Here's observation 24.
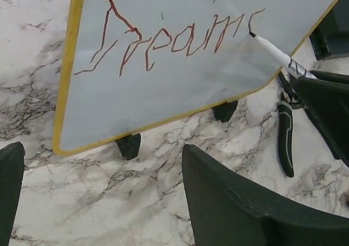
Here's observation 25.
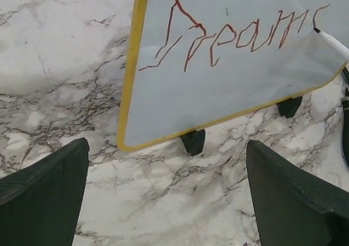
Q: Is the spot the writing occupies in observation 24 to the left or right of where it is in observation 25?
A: Left
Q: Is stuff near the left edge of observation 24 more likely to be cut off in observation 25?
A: No
